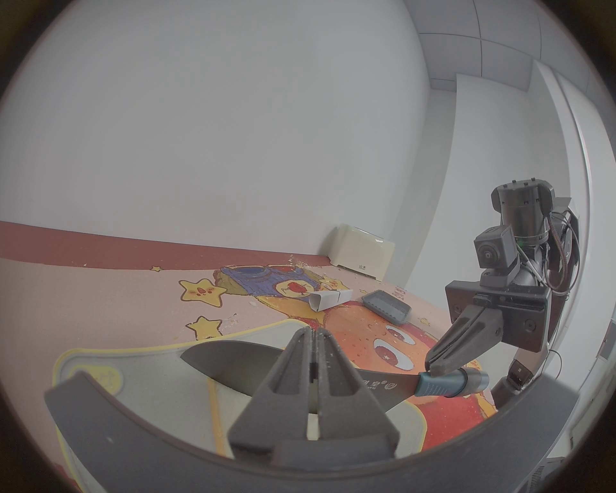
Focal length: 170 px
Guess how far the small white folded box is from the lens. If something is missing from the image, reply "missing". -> About 10.8 inches from the camera.
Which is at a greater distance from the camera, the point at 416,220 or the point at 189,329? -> Farther: the point at 416,220
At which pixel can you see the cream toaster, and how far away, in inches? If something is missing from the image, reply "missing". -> 361,252, 23.5 inches
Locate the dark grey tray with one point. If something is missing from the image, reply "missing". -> 385,305
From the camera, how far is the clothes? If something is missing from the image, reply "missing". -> missing
